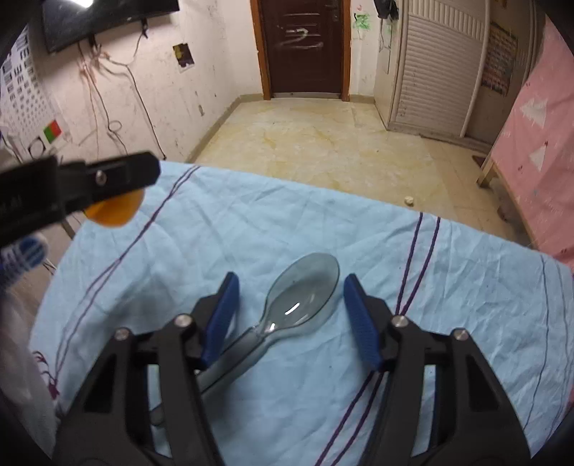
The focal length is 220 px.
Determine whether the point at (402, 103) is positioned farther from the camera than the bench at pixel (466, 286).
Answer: yes
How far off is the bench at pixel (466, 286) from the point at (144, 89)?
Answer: 1.425 metres
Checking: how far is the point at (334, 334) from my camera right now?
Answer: 0.108 metres
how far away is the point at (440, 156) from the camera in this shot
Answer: 1.389 metres
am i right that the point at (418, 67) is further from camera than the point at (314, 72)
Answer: no
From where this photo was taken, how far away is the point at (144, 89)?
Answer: 0.842 metres
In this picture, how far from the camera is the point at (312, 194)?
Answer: 0.168 metres
